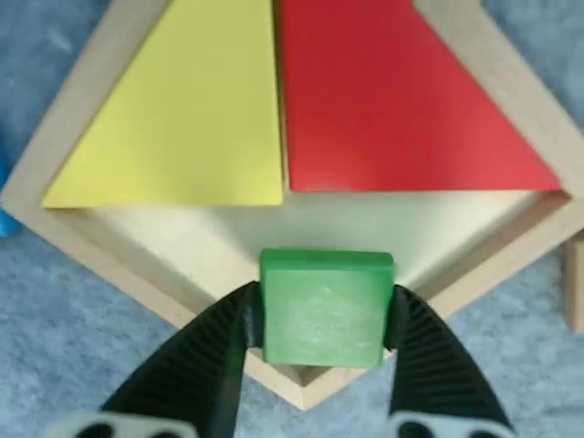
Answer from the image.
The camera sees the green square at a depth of 4 inches.
